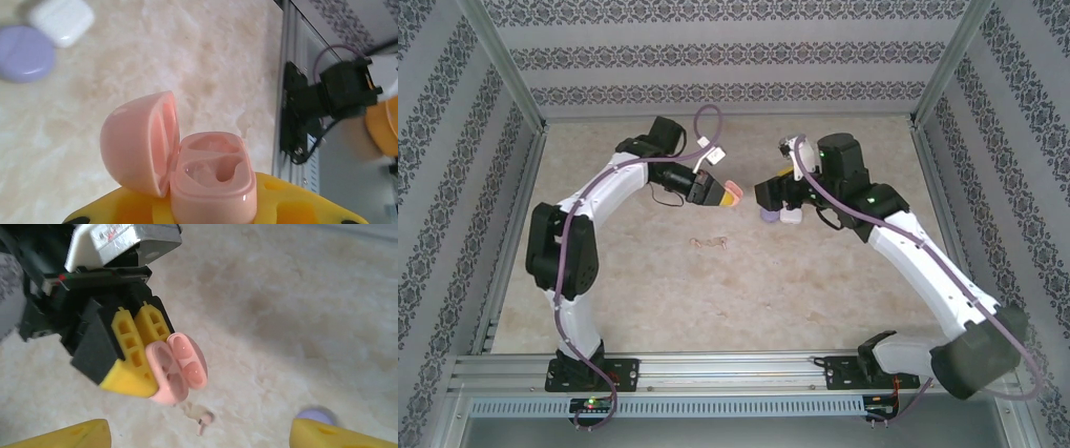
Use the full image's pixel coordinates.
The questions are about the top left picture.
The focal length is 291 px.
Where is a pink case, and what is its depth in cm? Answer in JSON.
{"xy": [214, 191], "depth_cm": 6.0}
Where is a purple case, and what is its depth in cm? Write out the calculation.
Position in the image: (20, 54)
Opposite edges: (20, 26), (20, 82)
Size in pixels = 82 - 26 = 56 px
Physical size ≈ 4.7 cm
Depth = focal length · physical size / size in pixels = 291 · 4.7 / 56 = 24.4 cm
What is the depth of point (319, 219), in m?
0.062
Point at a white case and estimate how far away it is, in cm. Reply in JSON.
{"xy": [61, 16], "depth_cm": 26.5}
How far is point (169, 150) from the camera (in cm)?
7.7
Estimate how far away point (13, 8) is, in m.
0.258
